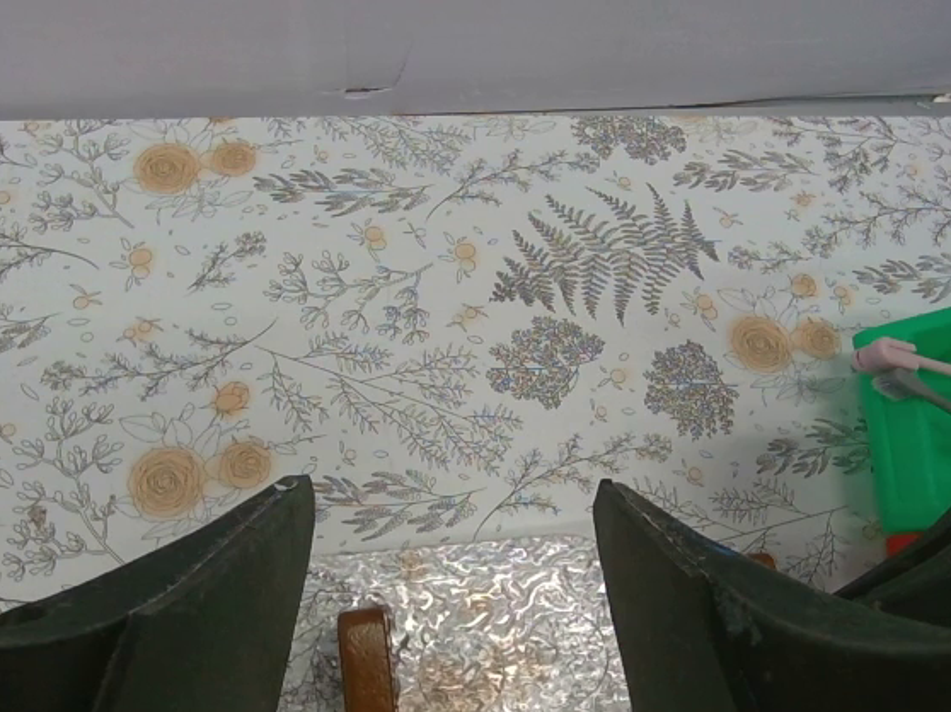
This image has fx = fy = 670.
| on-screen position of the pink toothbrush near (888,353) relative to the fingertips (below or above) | above |
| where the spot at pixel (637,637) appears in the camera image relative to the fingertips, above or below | below |
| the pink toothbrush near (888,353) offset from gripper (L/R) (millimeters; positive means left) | -230 |
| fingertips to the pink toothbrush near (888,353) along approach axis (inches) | 6.8 |
